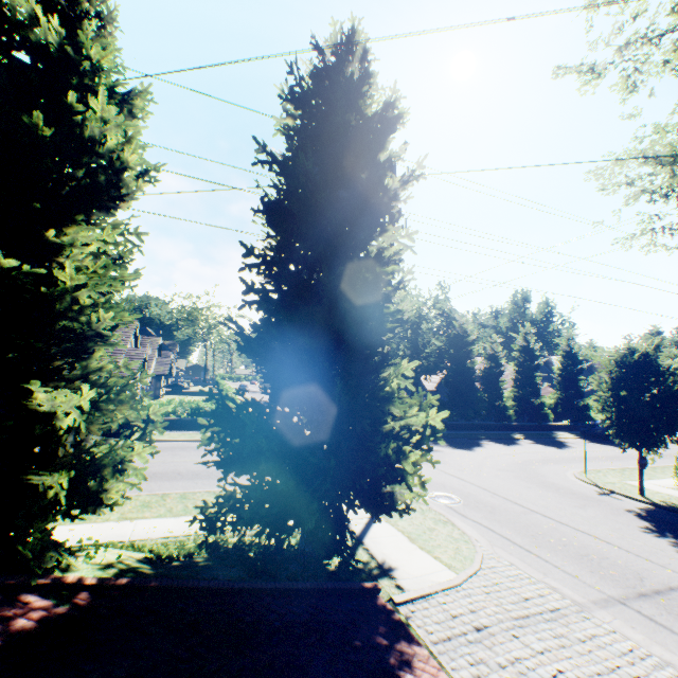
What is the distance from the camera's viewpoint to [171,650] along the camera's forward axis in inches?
163

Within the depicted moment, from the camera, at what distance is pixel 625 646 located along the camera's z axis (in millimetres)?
5379

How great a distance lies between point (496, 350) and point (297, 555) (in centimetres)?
3192

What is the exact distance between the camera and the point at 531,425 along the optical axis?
32875 mm

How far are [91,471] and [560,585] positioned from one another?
9.14 m

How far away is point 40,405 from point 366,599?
6331mm

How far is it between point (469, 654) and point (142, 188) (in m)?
9.70

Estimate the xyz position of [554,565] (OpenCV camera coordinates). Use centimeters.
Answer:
(497, 521, 781)

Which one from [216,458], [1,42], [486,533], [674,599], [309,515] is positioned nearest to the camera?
[309,515]

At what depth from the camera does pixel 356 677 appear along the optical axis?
170 inches

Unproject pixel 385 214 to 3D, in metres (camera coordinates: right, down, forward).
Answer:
(1.05, -2.83, 7.70)

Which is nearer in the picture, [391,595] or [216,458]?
[391,595]

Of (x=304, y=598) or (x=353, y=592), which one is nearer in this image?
(x=304, y=598)

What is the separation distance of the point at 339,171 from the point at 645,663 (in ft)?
31.3

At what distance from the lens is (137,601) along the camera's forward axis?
4.85 metres

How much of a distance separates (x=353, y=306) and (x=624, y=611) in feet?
25.0

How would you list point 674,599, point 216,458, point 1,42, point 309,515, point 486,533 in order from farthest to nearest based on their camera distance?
point 216,458 → point 486,533 → point 674,599 → point 1,42 → point 309,515

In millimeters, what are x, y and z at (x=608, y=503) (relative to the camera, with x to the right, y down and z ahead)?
(9991, 6105, 12562)

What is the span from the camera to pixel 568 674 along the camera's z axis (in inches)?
187

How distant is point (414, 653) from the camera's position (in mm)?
4996

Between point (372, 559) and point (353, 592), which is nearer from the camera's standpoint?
point (353, 592)

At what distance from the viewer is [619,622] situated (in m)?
5.95

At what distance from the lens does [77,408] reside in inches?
211
